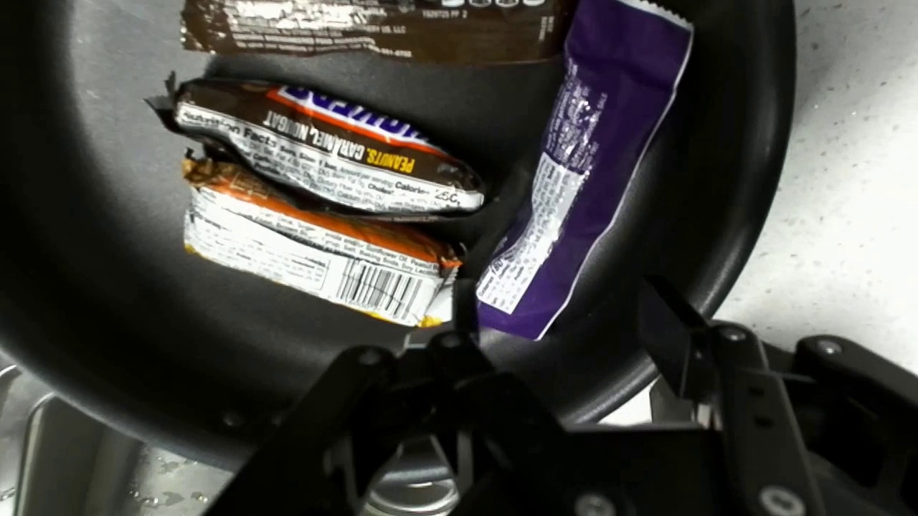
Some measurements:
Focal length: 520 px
Work out how long the brown peanut-caramel bar near (336,154) is. Give it in inches.
Around 4.4 in.

For a two-finger grasp, how wide is the brown peanut-caramel bar near (336,154)? Give it in inches.
Around 1.5 in.

How far off is the purple-wrapped bar near (609,144) from the dark brown bar near (380,32)? Give it in inches.
Around 3.3 in.

